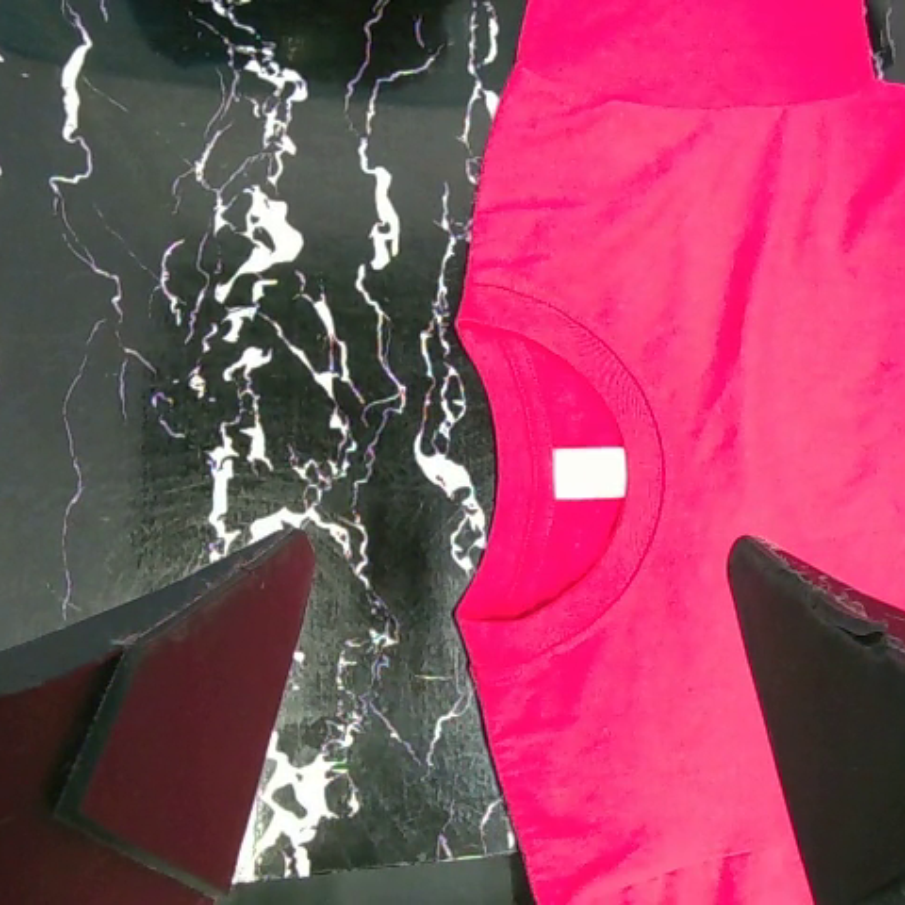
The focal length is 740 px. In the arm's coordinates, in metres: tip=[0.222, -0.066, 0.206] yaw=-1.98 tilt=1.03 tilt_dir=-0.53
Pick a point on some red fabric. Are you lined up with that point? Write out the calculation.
Red fabric: at (834, 291)
Spot straight below the gripper: (435, 563)
Offset right in the image ~ 0.213 m
Offset up in the image ~ 0.151 m
Image right, in the arm's axes = (cos(yaw), sin(yaw)) = (cos(-1.98), sin(-1.98)) = (-0.398, -0.917)
Image up, in the arm's axes = (-sin(yaw), cos(yaw)) = (0.917, -0.398)
Move = offset right * image right + offset up * image up = 0.213 * (-0.398, -0.917) + 0.151 * (0.917, -0.398) = (0.054, -0.255) m
New position = tip + move = (0.222, -0.066) + (0.054, -0.255) = (0.276, -0.321) m
Length of the move = sqrt(0.054**2 + (-0.255)**2) = 0.261 m
Lined up (within 0.02 m)? 0.261 >= 0.02, so no
